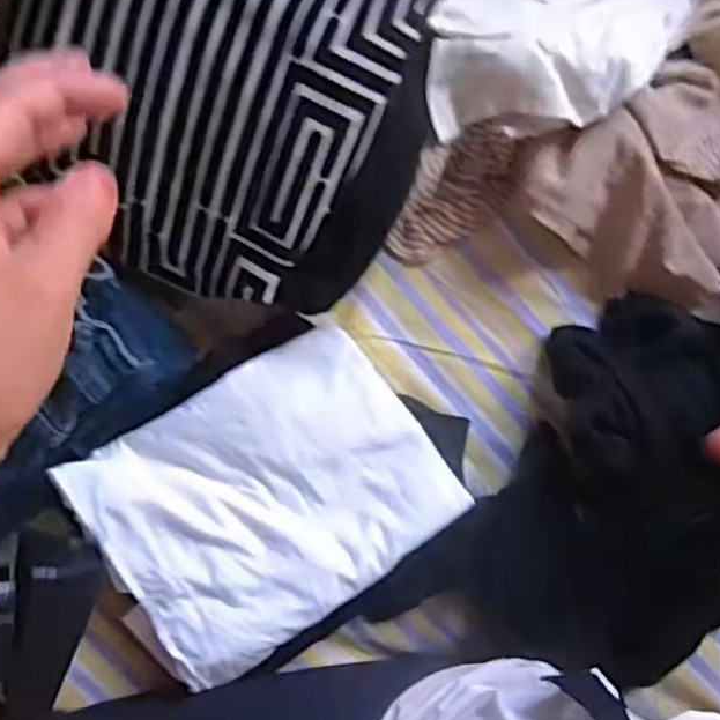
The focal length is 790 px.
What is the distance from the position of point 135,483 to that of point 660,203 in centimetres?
41.6

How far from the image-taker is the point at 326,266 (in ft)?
1.80

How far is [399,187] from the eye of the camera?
555mm

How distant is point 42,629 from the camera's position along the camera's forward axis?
287 mm

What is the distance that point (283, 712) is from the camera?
0.69 meters

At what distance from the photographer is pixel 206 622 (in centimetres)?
54.8

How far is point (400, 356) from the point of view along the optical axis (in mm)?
613

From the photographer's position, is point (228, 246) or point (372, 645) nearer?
point (228, 246)

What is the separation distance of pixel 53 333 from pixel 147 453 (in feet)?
1.05

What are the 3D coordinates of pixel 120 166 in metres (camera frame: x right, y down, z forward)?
(-0.151, -0.119, 0.529)

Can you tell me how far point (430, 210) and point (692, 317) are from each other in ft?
0.72

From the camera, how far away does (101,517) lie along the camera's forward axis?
543 millimetres

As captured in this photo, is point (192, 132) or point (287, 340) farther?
point (287, 340)

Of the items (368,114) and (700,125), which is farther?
(700,125)

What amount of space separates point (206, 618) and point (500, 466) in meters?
0.25

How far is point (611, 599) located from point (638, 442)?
0.381ft

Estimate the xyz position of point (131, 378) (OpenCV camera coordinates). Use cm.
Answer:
(-15.1, 1.5, 53.4)

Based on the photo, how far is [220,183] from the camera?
0.52 metres

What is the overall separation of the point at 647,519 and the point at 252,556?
0.28m

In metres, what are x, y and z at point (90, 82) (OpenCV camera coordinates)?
(-0.097, -0.099, 0.308)

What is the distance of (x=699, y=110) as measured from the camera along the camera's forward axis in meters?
0.59
